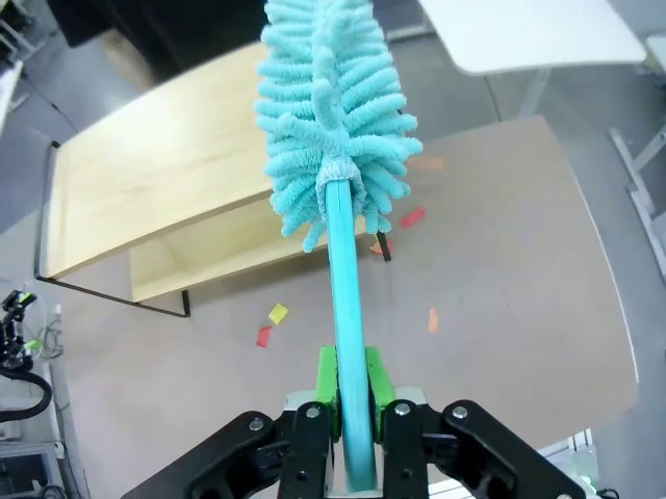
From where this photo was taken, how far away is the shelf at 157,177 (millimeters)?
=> Around 411 mm
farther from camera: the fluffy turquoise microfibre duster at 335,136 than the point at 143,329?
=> No
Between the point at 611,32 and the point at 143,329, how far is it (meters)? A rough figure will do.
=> Around 1.36 m
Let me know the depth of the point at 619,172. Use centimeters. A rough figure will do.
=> Around 122 cm
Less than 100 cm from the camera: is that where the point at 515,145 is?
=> Yes
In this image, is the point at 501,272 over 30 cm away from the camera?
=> Yes
